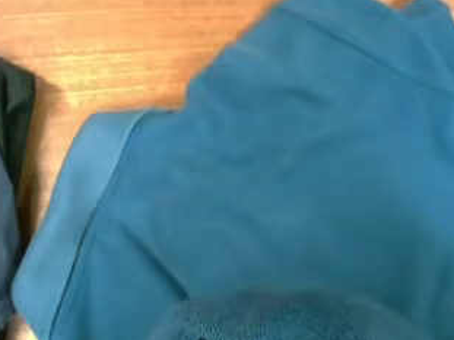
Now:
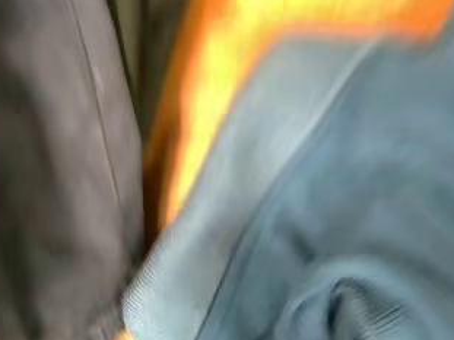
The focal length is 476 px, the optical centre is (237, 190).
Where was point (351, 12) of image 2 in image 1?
[130, 101]
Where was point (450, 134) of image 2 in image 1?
[200, 160]
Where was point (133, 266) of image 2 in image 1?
[16, 262]
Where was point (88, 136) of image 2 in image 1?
out of view
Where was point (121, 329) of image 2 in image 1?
[13, 304]
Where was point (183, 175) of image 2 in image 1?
[41, 212]
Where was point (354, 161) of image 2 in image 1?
[147, 183]
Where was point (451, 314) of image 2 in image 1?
[225, 264]
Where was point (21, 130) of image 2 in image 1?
out of view
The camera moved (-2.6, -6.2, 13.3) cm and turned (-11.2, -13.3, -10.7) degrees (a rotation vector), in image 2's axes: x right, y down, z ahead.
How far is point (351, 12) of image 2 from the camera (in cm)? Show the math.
Same point in image 1: (130, 101)
Lens distortion: small
Without the rotation = (130, 101) rotated by (11.2, 13.3, 10.7) degrees = (267, -6)
Disparity in x = 267 - 351 = -84 px
Pixels from centre = 267 - 237 = 30 px
Depth = (focal length × move right - pixels from centre × move ahead) / disparity = (476 × (-2.6) - 30 × 13.3) / (-84) = (-1237.6 - 399) / (-84) = -1636.6 / (-84) = 19.5 cm
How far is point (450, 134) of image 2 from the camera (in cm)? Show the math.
Same point in image 1: (200, 160)
Lens distortion: small
Without the rotation = (200, 160) rotated by (11.2, 13.3, 10.7) degrees = (327, 67)
Disparity in x = 327 - 450 = -123 px
Pixels from centre = 327 - 237 = 90 px
Depth = (focal length × move right - pixels from centre × move ahead) / disparity = (476 × (-2.6) - 90 × 13.3) / (-123) = (-1237.6 - 1197) / (-123) = -2434.6 / (-123) = 19.8 cm
